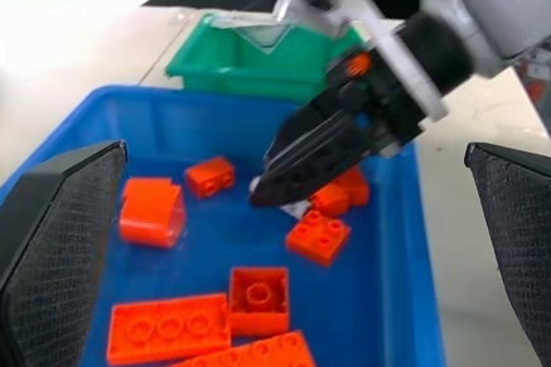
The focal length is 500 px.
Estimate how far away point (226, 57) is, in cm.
46.4
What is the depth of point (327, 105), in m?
0.261
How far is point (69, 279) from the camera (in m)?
0.072
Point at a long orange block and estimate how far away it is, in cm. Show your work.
Pixel: (167, 329)
Endpoints: (108, 336), (227, 323)
Size in the image = √((227 - 108)² + (336 - 323)²) = 120 px
Physical size ≈ 5.7 cm
Depth = focal length × physical size / size in the image = 500 × 5.7 / 120 = 23.8 cm
